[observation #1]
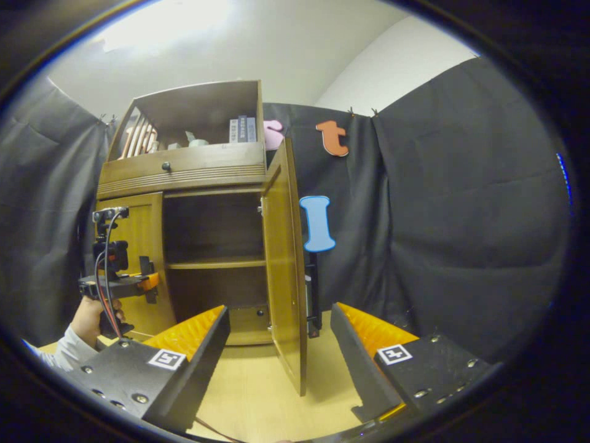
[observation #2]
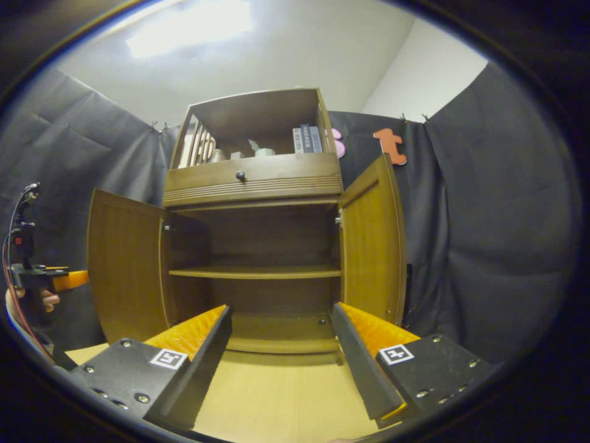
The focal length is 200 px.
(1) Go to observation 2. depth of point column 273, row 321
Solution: 0.748 meters from the camera.
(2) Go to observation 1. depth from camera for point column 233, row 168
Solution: Looks like 0.518 meters.
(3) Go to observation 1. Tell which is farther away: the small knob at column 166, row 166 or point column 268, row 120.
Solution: Point column 268, row 120, it's more distant.
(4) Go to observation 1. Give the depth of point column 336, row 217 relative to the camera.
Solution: Point column 336, row 217 sits about 1.052 meters away.
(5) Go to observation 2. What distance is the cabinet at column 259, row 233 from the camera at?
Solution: Estimated at 0.885 meters.
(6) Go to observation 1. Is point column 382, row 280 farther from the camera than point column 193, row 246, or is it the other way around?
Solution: It's point column 382, row 280.
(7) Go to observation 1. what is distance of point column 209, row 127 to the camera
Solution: Its depth is about 0.923 meters.
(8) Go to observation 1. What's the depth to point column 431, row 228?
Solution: 0.839 meters.
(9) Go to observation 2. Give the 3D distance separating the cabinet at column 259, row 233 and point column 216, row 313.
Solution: It comes to 0.764 meters.
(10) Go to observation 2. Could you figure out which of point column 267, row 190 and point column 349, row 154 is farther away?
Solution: point column 349, row 154
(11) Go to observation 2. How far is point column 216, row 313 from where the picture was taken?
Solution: 0.127 meters from the camera.
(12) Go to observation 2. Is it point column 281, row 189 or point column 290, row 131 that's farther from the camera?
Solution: Point column 290, row 131 is the farther one.
